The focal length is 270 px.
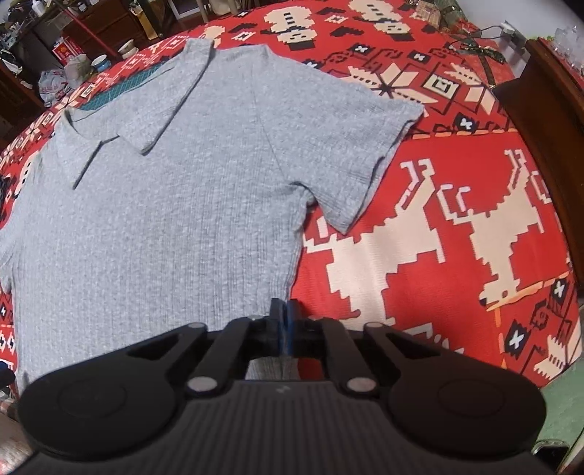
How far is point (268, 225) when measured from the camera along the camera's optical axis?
0.615 ft

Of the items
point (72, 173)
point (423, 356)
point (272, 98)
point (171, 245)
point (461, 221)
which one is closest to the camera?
point (423, 356)

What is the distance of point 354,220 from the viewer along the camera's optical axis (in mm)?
176

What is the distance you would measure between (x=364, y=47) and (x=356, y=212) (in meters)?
0.217

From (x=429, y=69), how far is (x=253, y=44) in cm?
21.1

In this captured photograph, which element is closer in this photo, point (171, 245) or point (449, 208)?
point (449, 208)

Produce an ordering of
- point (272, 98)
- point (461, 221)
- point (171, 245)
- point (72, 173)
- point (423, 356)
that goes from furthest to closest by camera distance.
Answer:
point (72, 173)
point (272, 98)
point (171, 245)
point (461, 221)
point (423, 356)

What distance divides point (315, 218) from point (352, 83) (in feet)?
0.460

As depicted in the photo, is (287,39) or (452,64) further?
(287,39)

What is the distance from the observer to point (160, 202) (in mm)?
212

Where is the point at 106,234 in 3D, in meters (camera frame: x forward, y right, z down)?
(0.216, -0.164, -0.005)

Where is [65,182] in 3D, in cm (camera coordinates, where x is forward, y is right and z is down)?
(25.7, -27.5, -7.3)

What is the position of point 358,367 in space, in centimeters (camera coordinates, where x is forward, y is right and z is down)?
(6.2, 2.0, 3.3)

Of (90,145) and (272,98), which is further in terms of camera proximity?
(90,145)

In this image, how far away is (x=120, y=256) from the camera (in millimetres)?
205

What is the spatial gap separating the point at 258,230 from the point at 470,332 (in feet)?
0.547

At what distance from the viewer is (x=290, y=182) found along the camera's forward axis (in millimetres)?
182

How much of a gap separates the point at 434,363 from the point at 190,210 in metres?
0.191

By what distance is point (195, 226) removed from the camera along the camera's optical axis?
19.8cm

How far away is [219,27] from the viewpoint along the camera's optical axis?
1.012 ft

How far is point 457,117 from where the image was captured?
0.634ft

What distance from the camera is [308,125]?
207 millimetres

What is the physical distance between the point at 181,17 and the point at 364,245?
2026 mm
